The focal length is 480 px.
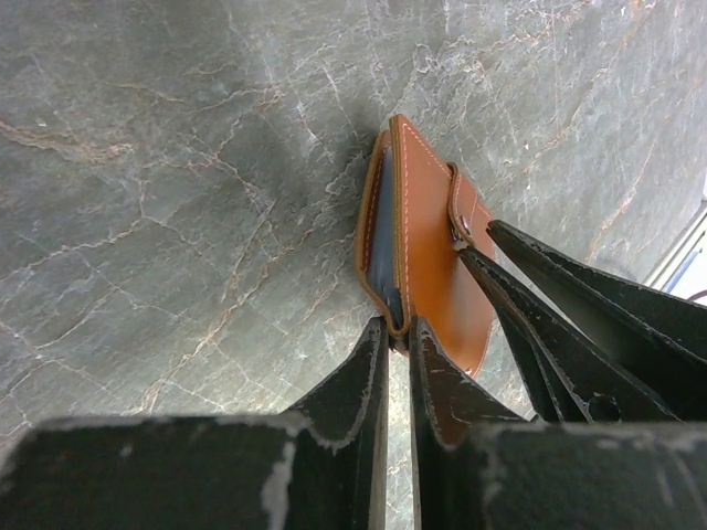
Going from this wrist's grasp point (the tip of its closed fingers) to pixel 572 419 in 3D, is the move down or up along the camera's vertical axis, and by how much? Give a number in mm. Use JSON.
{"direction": "down", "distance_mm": 27}

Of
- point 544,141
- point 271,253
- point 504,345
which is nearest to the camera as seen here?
point 271,253

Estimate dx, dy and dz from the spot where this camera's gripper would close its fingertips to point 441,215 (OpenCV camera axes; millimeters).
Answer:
(18, -37, 23)

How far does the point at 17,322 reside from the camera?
0.121 metres

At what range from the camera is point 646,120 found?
1.145 feet

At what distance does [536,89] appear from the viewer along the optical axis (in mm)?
237

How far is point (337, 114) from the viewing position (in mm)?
163

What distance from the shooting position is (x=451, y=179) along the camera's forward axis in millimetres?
184

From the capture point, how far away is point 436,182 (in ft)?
0.564

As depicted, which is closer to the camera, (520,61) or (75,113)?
(75,113)

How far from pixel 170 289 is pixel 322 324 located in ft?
0.198

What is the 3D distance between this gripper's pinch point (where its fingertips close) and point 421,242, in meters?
0.028

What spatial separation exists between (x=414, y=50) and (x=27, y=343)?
0.499ft

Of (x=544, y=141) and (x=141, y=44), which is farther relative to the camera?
(x=544, y=141)

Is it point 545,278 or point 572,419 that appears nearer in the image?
point 572,419

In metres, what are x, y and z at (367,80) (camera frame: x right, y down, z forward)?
(0.005, -0.065, 0.167)

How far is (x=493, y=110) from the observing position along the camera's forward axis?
219 millimetres

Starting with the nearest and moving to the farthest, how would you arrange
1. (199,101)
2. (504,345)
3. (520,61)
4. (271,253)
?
(199,101)
(271,253)
(520,61)
(504,345)

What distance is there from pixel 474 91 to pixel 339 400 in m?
0.168

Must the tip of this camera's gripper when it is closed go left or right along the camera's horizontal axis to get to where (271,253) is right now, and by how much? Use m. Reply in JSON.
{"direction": "left", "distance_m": 0.041}

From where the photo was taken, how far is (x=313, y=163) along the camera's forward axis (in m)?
0.163

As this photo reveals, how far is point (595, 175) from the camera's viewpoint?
12.33 inches

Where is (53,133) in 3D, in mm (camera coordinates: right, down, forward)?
(-68, -30, 115)

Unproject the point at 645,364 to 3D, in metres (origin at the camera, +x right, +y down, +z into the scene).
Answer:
(0.090, 0.031, 0.138)

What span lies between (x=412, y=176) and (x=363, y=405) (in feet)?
0.299

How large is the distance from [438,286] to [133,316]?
94 millimetres
